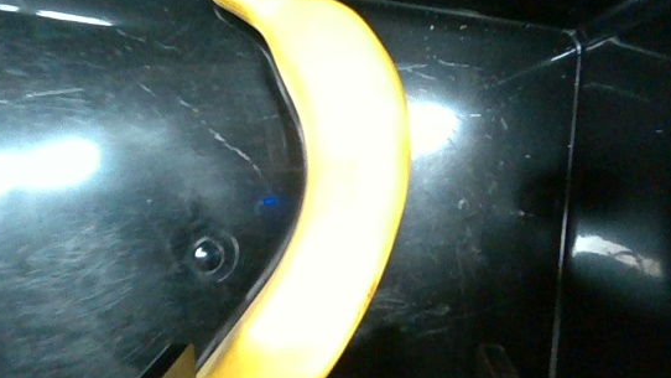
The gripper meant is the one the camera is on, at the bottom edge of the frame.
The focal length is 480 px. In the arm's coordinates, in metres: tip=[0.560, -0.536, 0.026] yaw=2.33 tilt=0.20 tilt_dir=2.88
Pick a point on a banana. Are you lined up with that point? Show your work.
Banana: at (342, 83)
Spot straight below the gripper: (336, 376)
Offset right in the picture ≈ 0.003 m
Offset up in the picture ≈ 0.099 m
Picture right, in the arm's axes = (cos(yaw), sin(yaw)) = (cos(2.33), sin(2.33)) = (-0.688, 0.725)
Picture up, in the arm's axes = (-sin(yaw), cos(yaw)) = (-0.725, -0.688)
Move = offset right * picture right + offset up * picture up = 0.003 * (-0.688, 0.725) + 0.099 * (-0.725, -0.688) = (-0.074, -0.066) m
Goal = tip + move = (0.560, -0.536) + (-0.074, -0.066) = (0.486, -0.602) m
Distance to move = sqrt((-0.074)^2 + (-0.066)^2) = 0.099 m
Lined up (within 0.02 m)? 0.099 >= 0.02, so no
